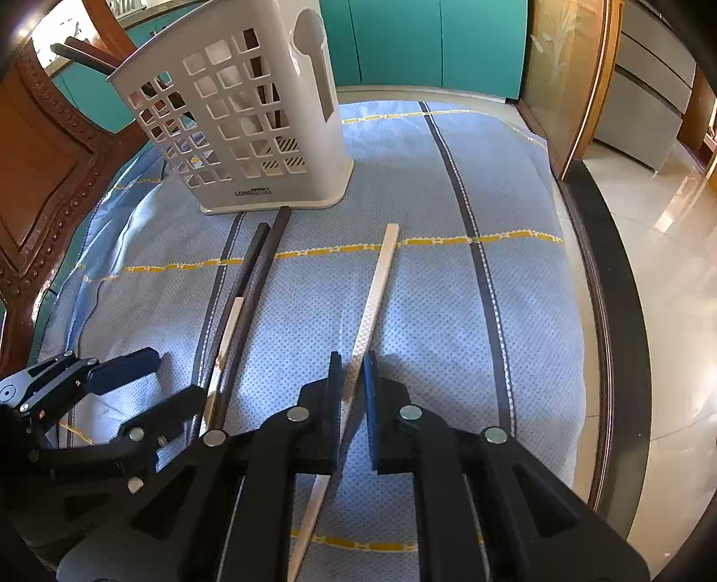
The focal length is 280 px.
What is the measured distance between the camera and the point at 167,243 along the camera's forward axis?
0.655ft

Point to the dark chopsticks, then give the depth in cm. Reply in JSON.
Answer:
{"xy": [263, 254], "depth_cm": 17.2}

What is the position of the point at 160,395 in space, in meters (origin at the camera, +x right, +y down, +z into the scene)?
(-0.125, 0.068, 0.136)

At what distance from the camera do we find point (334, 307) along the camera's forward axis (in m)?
0.15

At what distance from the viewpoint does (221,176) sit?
175 mm

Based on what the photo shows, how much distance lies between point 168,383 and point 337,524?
130 millimetres

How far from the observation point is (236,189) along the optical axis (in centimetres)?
18.6

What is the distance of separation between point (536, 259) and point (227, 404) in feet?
0.63

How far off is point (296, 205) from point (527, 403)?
18.7 cm

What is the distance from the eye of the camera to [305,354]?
137mm

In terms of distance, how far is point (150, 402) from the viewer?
13.5 cm

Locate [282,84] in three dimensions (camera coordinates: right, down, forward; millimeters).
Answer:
(-36, -104, 107)

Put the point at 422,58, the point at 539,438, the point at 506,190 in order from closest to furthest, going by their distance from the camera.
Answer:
the point at 539,438 < the point at 506,190 < the point at 422,58

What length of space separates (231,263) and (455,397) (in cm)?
16.1

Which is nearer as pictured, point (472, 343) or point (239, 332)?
point (472, 343)

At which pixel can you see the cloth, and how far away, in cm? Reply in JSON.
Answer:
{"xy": [449, 290], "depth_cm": 13.9}

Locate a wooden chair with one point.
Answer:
(45, 179)

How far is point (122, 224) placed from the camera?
240 millimetres

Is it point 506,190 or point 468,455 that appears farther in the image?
point 506,190

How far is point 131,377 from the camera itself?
0.404 feet

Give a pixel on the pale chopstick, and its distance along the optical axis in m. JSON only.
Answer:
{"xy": [381, 278], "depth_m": 0.148}

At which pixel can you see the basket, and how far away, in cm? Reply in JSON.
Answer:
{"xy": [252, 135], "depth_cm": 13.9}
